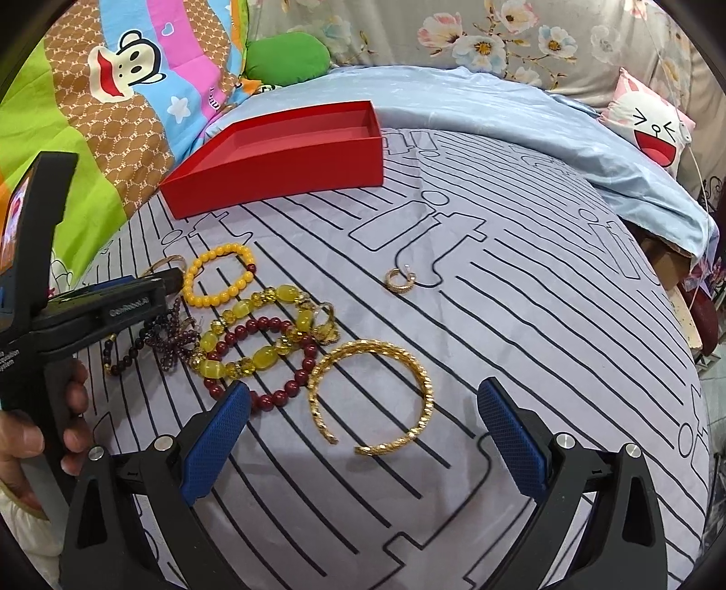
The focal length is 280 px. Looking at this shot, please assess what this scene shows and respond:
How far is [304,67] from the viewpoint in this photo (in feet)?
2.45

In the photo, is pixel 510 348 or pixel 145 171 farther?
pixel 145 171

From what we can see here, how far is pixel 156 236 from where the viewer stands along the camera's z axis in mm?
243

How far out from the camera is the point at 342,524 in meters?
0.09

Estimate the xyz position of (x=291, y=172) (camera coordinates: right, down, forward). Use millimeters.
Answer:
(-68, -124, 234)

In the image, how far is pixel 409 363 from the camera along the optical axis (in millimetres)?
139

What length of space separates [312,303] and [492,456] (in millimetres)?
128

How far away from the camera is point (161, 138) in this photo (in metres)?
0.33

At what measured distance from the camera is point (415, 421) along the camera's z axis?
121 mm

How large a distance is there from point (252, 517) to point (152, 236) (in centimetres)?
29.9

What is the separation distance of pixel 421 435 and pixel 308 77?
1144 mm

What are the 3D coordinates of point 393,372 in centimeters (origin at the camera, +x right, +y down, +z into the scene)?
(1.4, 3.4, 13.8)

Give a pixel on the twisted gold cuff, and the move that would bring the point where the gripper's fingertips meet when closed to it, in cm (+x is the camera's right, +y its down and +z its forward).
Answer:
[372, 395], offset (0.3, 0.7, 0.2)

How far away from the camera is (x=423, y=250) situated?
19.1 cm

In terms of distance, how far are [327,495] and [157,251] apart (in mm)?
269

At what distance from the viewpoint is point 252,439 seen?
0.12 m

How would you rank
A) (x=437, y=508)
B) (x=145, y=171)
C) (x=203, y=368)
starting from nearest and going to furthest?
(x=437, y=508) → (x=203, y=368) → (x=145, y=171)

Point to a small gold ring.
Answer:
(399, 282)

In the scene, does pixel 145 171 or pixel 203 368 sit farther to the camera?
pixel 145 171
